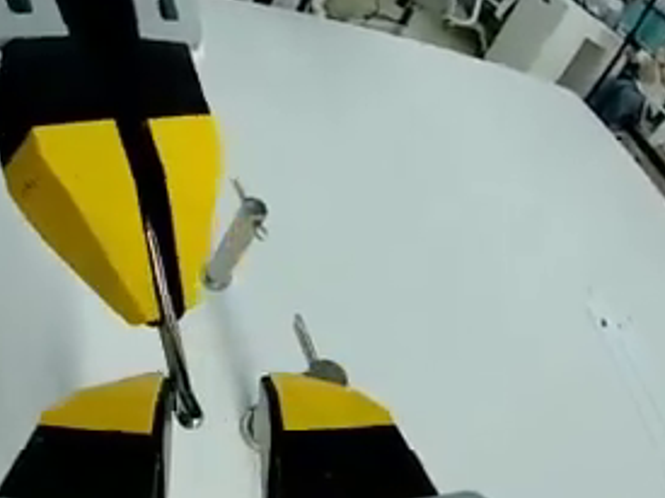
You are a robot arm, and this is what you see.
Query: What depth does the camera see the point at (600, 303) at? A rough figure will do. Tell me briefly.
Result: About 0.49 m from the camera.
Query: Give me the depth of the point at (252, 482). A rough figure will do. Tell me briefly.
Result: Around 0.23 m.
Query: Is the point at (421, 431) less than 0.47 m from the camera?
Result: Yes
